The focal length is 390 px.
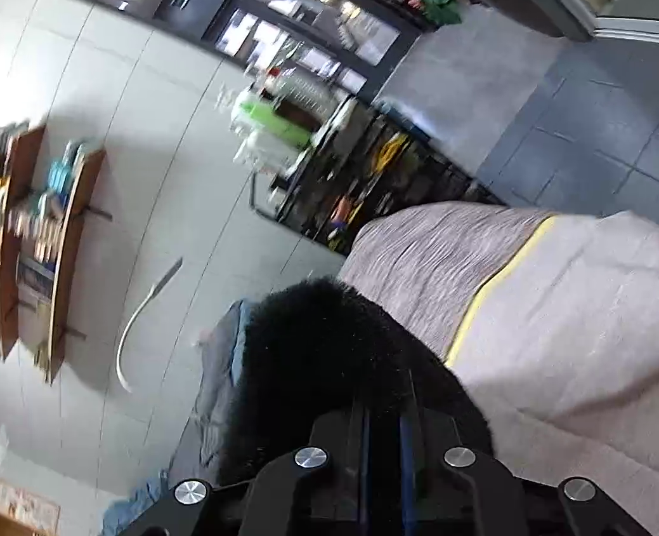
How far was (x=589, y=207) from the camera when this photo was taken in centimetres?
106.1

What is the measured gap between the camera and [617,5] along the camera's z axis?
3.364 ft

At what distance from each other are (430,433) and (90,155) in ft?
4.75

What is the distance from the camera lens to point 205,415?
47.32 inches

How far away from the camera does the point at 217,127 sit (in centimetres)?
130.4

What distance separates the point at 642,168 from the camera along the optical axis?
89.1 cm

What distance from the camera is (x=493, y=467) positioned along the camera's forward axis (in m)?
0.07

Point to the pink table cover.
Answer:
(635, 350)

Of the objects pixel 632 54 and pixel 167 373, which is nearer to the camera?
pixel 632 54

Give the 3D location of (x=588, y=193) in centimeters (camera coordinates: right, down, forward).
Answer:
(85.5, -25.8, 107.9)

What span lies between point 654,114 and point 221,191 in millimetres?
1572

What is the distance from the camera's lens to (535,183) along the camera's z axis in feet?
4.38

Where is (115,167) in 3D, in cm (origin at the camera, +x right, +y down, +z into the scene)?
(-83.1, -38.3, 130.5)

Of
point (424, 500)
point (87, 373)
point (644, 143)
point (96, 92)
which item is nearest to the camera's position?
point (424, 500)

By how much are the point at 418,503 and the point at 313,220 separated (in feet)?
2.77

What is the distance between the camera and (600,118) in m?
1.10

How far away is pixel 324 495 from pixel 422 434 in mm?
29

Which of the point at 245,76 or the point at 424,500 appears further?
the point at 245,76
